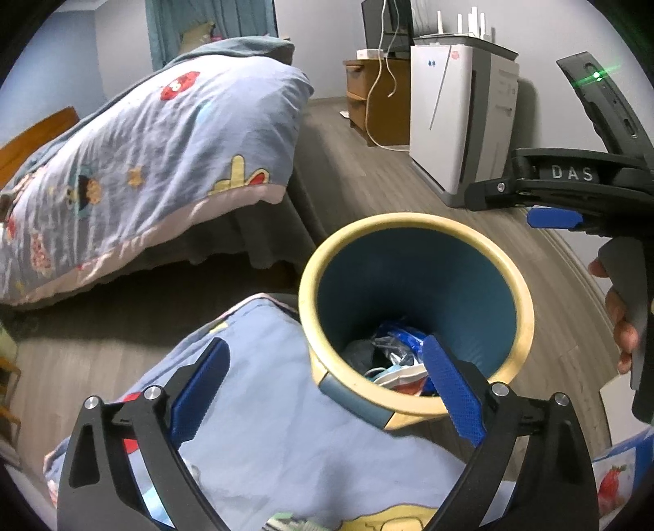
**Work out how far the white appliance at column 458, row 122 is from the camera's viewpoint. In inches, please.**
23.1 inches, roughly.

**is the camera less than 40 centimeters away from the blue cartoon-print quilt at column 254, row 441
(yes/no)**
yes

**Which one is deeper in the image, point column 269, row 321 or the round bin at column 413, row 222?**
I'd go with the round bin at column 413, row 222.

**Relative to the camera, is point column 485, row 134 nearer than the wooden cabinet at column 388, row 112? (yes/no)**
yes

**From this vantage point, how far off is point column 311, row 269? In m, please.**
0.276 meters or so.

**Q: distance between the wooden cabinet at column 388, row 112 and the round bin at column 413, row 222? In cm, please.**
That's roughly 108.1 centimeters.

